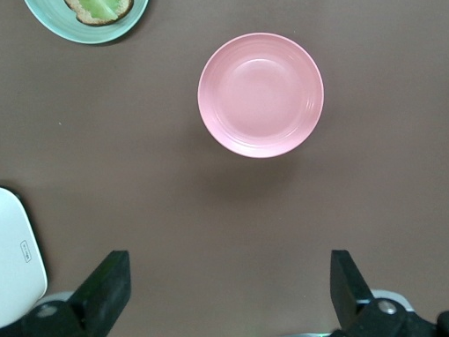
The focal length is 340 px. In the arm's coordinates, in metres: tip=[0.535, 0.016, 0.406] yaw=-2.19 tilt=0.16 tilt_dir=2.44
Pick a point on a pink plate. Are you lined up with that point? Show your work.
Pink plate: at (261, 94)
Where the gripper would land: (249, 105)
Offset right in the picture ≈ 0.019 m
Offset up in the picture ≈ 0.017 m
Picture right, in the arm's axes = (cos(yaw), sin(yaw)) = (cos(-2.19), sin(-2.19)) = (-0.580, -0.814)
Picture up, in the arm's axes = (-sin(yaw), cos(yaw)) = (0.814, -0.580)
Move = offset right × picture right + offset up × picture up = 0.019 × (-0.580, -0.814) + 0.017 × (0.814, -0.580) = (0.003, -0.025) m
Target = tip + move = (0.535, 0.016) + (0.003, -0.025) = (0.538, -0.009) m
Distance to move = √(0.003² + (-0.025)²) = 0.025 m
Lined up (within 0.02 m)? 0.025 ≥ 0.02, so no
